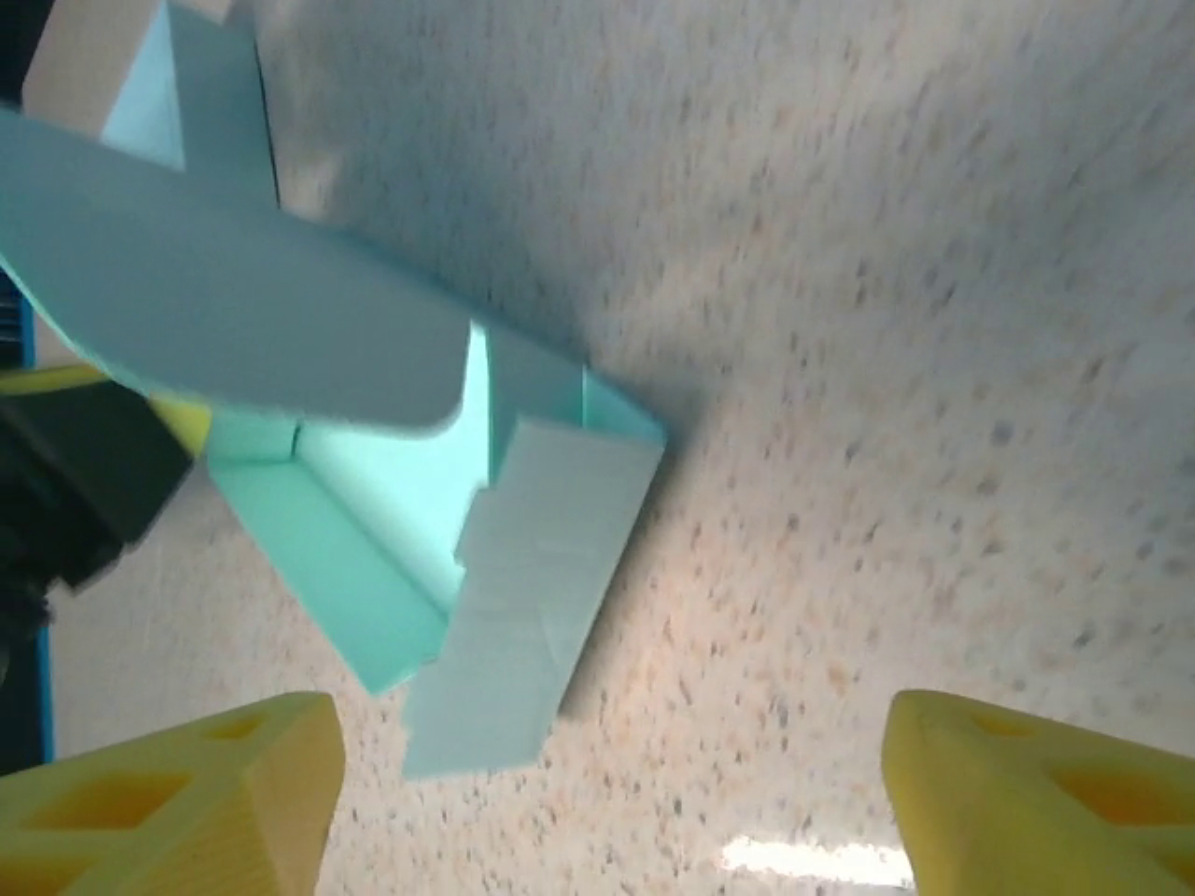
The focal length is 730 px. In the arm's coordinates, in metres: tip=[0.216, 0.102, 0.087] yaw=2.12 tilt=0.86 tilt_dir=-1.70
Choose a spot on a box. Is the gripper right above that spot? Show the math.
Box: at (355, 523)
Spot straight below the gripper: (866, 630)
Error right in the picture ≈ -0.195 m
Error up in the picture ≈ 0.016 m
Picture right, in the arm's axes = (cos(yaw), sin(yaw)) = (cos(2.12), sin(2.12)) = (-0.522, 0.853)
Picture up, in the arm's axes = (-sin(yaw), cos(yaw)) = (-0.853, -0.522)
Move = error right · picture right + error up · picture up = -0.195 · (-0.522, 0.853) + 0.016 · (-0.853, -0.522) = (0.088, -0.175) m
New position = tip + move = (0.216, 0.102) + (0.088, -0.175) = (0.304, -0.073) m
Distance to move = √(0.088² + (-0.175)²) = 0.196 m
Lined up (within 0.02 m)? 0.196 ≥ 0.02, so no
